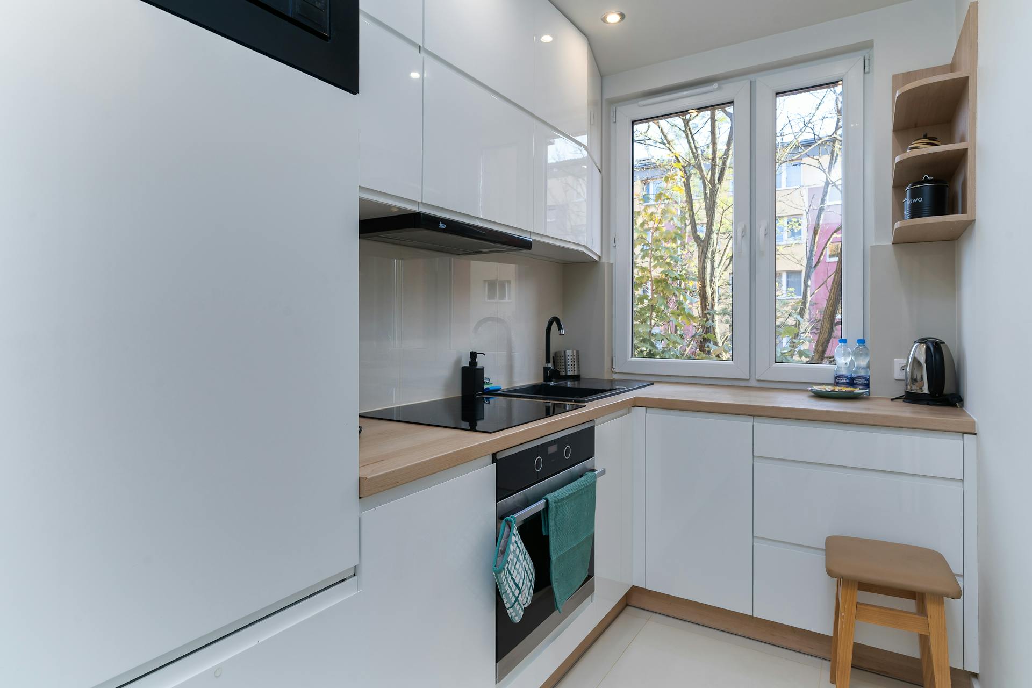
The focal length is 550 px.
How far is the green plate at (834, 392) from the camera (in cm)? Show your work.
Edges: (808, 390), (866, 394)
Real size ~ 23.7 cm
Size in pixels = sqrt((866 - 808)**2 + (394 - 390)**2) = 58 px
Depth = focal length * real size / size in pixels = 550 * 23.7 / 58 = 224.7 cm
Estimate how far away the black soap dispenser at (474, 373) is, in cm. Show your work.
Edges: (473, 350), (472, 396)
Real size ~ 18.4 cm
Size in pixels = sqrt((473 - 472)**2 + (396 - 350)**2) = 46 px
Depth = focal length * real size / size in pixels = 550 * 18.4 / 46 = 220.0 cm
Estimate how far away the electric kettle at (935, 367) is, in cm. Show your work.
Edges: (932, 337), (932, 404)
Real size ~ 25.4 cm
Size in pixels = 404 - 337 = 67 px
Depth = focal length * real size / size in pixels = 550 * 25.4 / 67 = 208.5 cm
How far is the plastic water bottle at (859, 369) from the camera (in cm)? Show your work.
Edges: (861, 338), (860, 389)
Real size ~ 22.1 cm
Size in pixels = sqrt((861 - 860)**2 + (389 - 338)**2) = 51 px
Depth = focal length * real size / size in pixels = 550 * 22.1 / 51 = 238.3 cm
